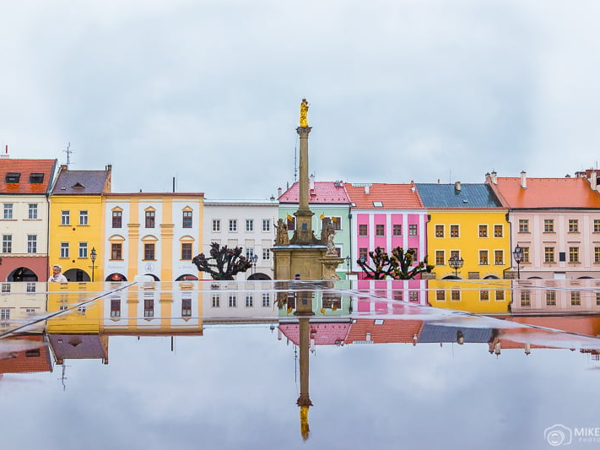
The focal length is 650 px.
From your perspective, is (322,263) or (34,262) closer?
(322,263)

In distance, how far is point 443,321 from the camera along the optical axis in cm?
476

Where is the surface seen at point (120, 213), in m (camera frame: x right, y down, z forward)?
(-14.92, -0.98, 54.27)

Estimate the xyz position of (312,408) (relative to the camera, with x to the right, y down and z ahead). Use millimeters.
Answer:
(42, 610, 2180)

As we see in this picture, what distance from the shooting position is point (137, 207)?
54.6 meters

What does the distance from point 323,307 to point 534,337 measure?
8.14 feet

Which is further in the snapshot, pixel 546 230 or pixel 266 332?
pixel 546 230

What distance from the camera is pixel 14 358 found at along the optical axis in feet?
10.2

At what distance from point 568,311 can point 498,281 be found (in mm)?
9239

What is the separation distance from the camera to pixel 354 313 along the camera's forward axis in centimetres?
538

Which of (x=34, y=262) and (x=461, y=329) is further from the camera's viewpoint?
(x=34, y=262)

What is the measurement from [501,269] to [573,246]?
6683 millimetres

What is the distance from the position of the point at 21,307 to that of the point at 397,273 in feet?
89.1

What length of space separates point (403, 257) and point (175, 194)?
2675 centimetres

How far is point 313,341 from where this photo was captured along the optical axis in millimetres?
3682

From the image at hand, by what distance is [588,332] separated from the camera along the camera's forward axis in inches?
164

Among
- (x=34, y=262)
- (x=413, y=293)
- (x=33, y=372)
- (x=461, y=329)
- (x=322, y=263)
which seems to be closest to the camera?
(x=33, y=372)

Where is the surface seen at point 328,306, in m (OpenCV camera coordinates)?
(0.27, 0.77, 6.25)

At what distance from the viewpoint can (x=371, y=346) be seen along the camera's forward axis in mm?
3506

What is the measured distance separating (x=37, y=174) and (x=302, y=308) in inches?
2081

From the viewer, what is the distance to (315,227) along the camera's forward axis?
2229 inches

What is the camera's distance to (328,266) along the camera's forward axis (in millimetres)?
24579

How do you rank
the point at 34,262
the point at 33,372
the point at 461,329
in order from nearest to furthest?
the point at 33,372 < the point at 461,329 < the point at 34,262
